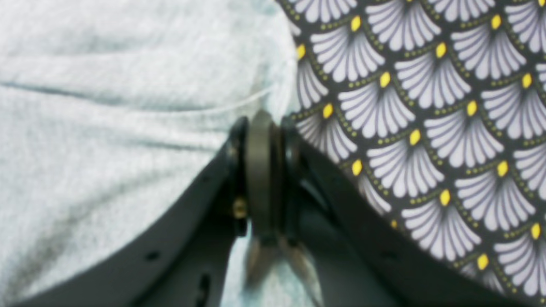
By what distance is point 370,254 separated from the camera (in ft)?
0.19

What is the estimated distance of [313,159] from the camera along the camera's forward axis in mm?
90

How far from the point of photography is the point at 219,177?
8.5cm

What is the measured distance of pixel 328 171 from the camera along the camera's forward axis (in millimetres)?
85

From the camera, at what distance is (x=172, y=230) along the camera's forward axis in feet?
0.21

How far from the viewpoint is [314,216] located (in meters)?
0.08

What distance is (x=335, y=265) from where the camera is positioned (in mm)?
72

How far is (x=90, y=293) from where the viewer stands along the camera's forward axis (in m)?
0.05

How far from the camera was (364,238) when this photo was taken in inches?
2.45
